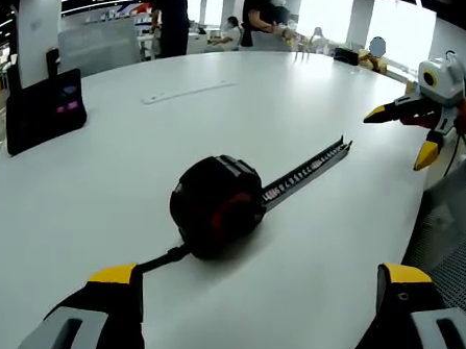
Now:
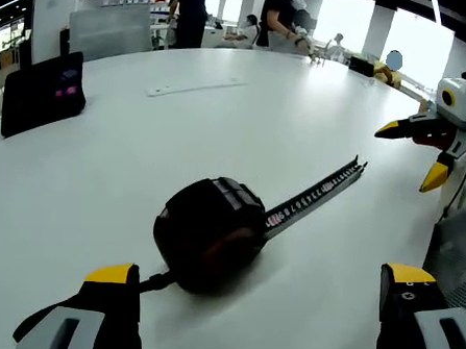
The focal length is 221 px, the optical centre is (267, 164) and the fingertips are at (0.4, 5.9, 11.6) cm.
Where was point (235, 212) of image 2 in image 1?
[235, 178]
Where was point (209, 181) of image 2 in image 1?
[212, 158]
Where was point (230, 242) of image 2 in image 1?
[233, 204]
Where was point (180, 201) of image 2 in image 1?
[190, 176]
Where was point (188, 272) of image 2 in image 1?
[198, 238]
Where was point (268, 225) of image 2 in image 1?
[266, 199]
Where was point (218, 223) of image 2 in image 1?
[221, 190]
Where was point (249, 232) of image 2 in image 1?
[249, 198]
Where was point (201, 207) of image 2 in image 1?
[208, 179]
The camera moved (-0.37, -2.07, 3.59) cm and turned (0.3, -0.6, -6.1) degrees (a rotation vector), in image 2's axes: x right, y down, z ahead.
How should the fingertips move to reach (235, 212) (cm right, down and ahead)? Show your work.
Same point in image 1: (235, 178)
Lens distortion: small
With the camera's turn undone = (235, 178) rotated by (-0.3, 0.6, 6.1) degrees = (236, 176)
Disparity in y = 176 - 212 = -36 px
Pixels from centre = 176 - 164 = 12 px
Depth = (focal length × move down - pixels from centre × move ahead) / disparity = (221 × (-2.07) - 12 × 3.59) / (-36) = (-457.47 - 43.08) / (-36) = -500.55 / (-36) = 13.9 cm
Right of the camera = (x - centre x) × depth / focal length = (235 - 267) × 13.9 / 221 = -2.0 cm
Down from the camera = (y - centre y) × depth / focal length = (212 - 164) × 13.9 / 221 = 3.0 cm
Offset = (right, down, depth) - fingertips = (-2.0, 3.0, 13.9) - (0.4, 5.9, 11.6) = (-2.4, -2.9, 2.3) cm
Would closing now pinch that exact spot? no
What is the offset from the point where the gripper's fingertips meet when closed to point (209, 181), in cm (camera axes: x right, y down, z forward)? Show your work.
Same point in image 1: (212, 158)
Lens distortion: small
With the camera's turn undone = (212, 158) rotated by (-0.3, 0.6, 6.1) degrees = (215, 153)
Disparity in y = 153 - 181 = -28 px
Pixels from centre = 153 - 164 = -11 px
Depth = (focal length × move down - pixels from centre × move ahead) / disparity = (221 × (-2.07) - (-11) × 3.59) / (-28) = (-457.47 - (-39.49)) / (-28) = -417.98 / (-28) = 14.9 cm
Right of the camera ≈ -4.1 cm
Down from the camera ≈ 1.2 cm
Offset = (right, down, depth) - fingertips = (-4.1, 1.2, 14.9) - (0.4, 5.9, 11.6) = (-4.5, -4.7, 3.3) cm
Would closing now pinch that exact spot? no
